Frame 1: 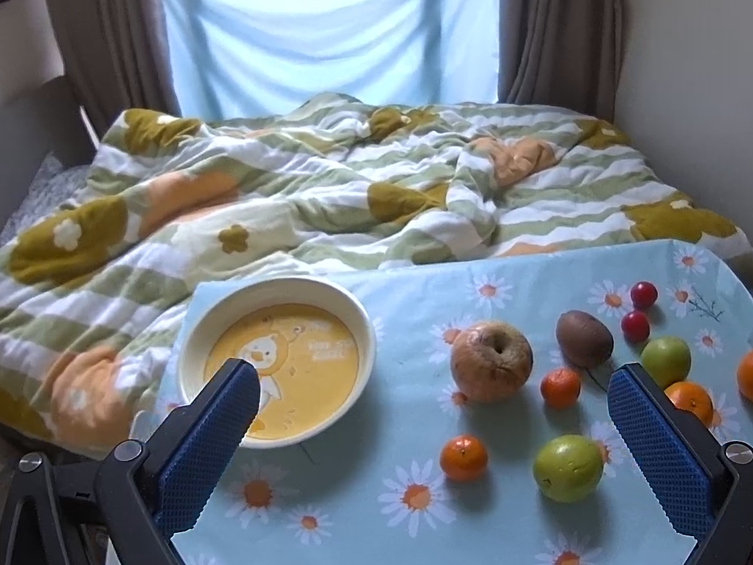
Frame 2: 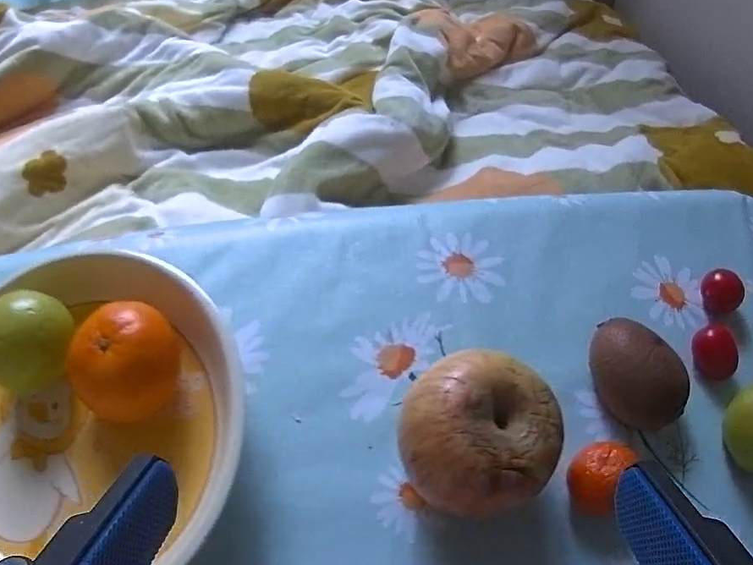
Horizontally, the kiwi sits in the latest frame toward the right.
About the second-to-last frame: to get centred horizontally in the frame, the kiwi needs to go left.
